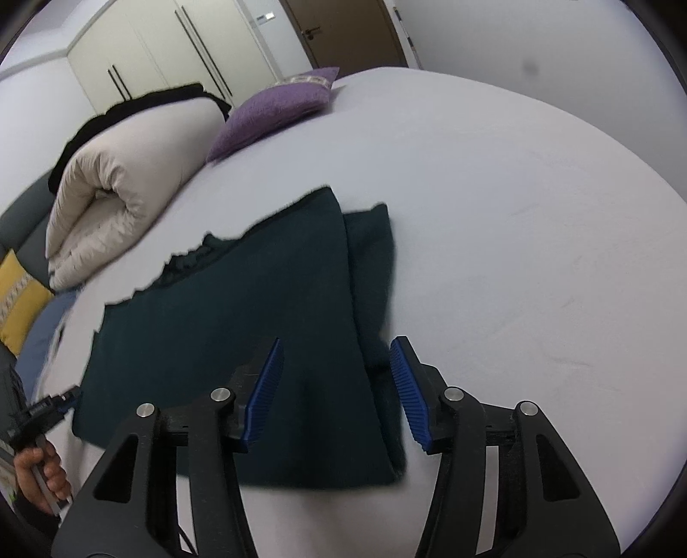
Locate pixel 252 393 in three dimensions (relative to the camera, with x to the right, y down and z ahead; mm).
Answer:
(-28, 36, 78)

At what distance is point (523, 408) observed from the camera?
6.4 cm

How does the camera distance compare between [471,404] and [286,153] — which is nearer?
[471,404]

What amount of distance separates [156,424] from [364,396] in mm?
107

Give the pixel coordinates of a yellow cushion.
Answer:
(22, 296)

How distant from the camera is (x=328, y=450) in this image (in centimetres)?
12.5

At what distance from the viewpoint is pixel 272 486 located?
12.1cm

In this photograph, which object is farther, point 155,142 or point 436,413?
point 155,142

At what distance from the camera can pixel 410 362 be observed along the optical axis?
97mm

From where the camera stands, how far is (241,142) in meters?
0.586

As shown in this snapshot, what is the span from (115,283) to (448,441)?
0.646 m

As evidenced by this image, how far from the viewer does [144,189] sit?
0.490 meters

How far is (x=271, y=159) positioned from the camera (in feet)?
1.526

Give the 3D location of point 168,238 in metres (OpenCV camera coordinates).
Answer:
(-0.326, -0.084, 0.427)

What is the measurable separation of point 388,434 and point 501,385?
0.066 meters

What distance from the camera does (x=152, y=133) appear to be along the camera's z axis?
0.521 m

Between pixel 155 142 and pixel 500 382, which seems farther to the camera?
pixel 155 142

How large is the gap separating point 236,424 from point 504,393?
0.128 metres
